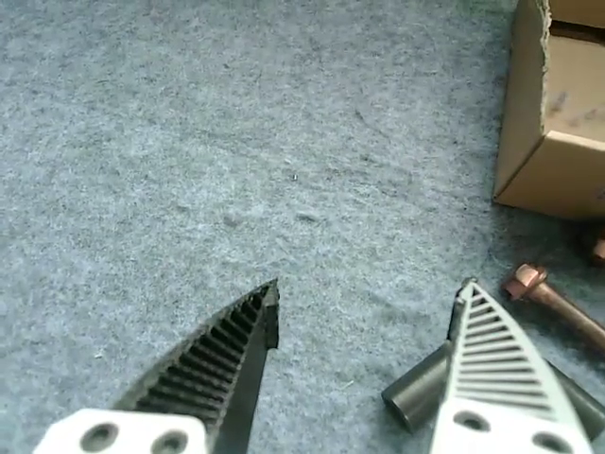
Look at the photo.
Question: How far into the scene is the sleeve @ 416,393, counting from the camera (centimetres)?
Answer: 15.5

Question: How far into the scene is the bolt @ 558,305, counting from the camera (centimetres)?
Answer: 17.3

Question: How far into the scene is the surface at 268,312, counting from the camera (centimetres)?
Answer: 12.0

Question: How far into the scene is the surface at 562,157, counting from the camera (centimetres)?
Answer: 16.5

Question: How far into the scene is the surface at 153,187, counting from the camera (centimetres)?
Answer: 21.7

